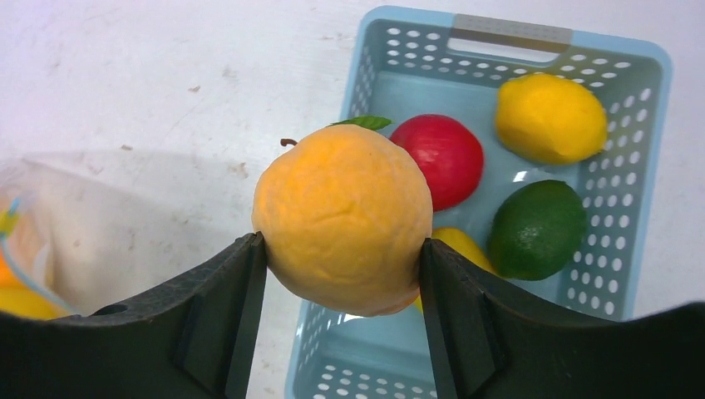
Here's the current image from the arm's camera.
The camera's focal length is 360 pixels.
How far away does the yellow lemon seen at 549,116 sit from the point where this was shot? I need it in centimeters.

roughly 25.8 centimeters

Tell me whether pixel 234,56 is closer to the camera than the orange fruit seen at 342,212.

no

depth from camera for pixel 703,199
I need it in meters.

roughly 0.301 meters

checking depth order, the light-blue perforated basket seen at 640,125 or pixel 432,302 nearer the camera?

pixel 432,302

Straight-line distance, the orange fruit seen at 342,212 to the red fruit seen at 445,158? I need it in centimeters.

roughly 15.9 centimeters

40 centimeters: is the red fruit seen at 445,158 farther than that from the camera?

no

